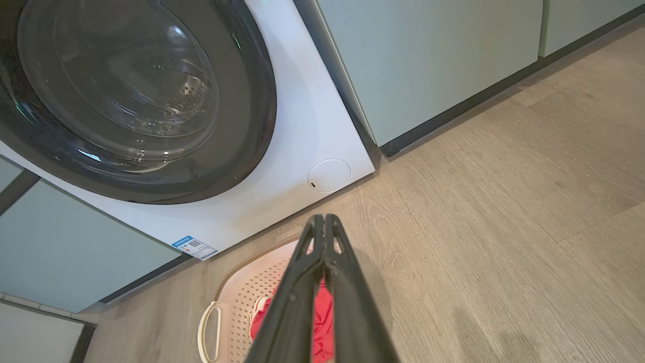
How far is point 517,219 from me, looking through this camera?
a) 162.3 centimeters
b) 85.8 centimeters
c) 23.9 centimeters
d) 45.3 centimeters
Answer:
d
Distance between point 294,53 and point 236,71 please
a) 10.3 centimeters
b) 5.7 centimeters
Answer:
a
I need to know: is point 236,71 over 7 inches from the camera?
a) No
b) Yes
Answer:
b
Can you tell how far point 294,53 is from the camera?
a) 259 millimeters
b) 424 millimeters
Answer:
b
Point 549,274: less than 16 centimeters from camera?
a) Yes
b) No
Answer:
b
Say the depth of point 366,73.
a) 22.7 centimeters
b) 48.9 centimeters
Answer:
b
